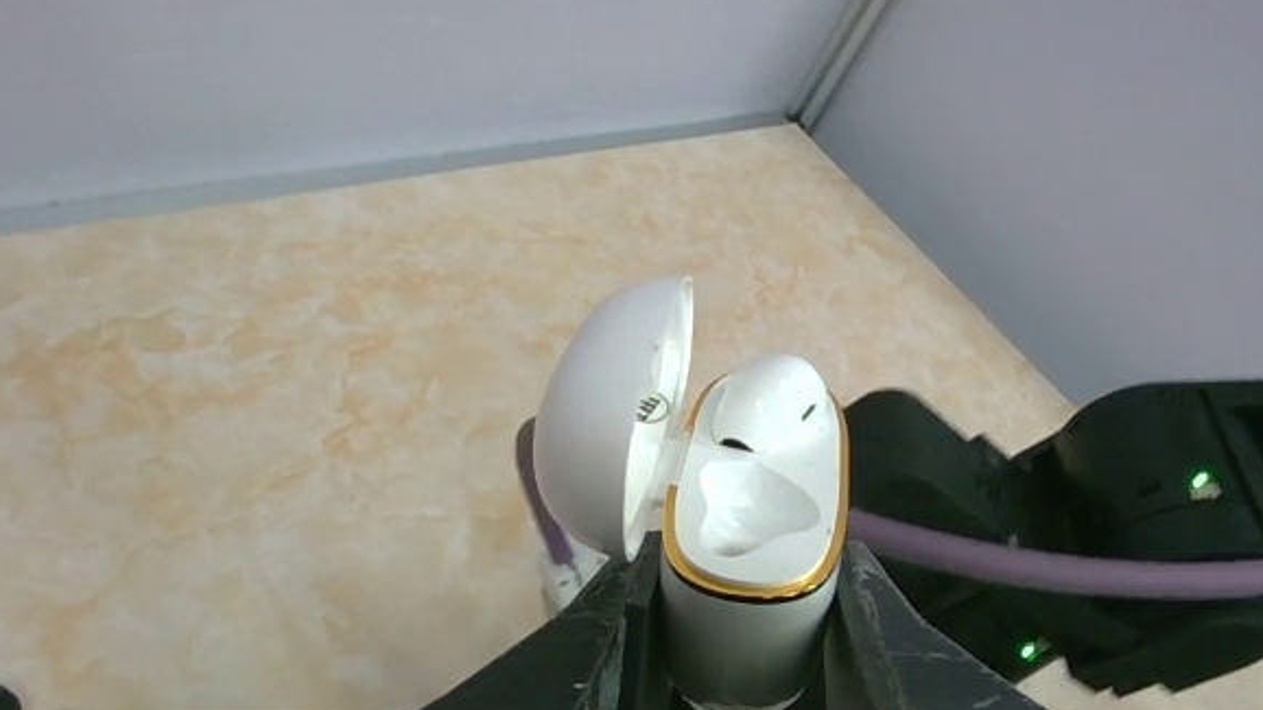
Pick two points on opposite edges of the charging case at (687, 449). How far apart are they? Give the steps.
Physical span: about 5.2 cm
Opposite edges: (591, 316), (820, 632)
Span in pixels = sqrt((820 - 591)^2 + (632 - 316)^2) = 390 px
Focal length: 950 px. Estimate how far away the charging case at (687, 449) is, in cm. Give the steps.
Distance = focal length * physical span / span in pixels = 950 * 5.2 / 390 = 12.7 cm
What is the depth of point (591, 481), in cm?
11.8
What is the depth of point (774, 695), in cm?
12.6
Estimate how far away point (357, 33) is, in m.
0.561
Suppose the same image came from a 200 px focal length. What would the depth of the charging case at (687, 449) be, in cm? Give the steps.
Distance = focal length * physical span / span in pixels = 200 * 5.2 / 390 = 2.7 cm
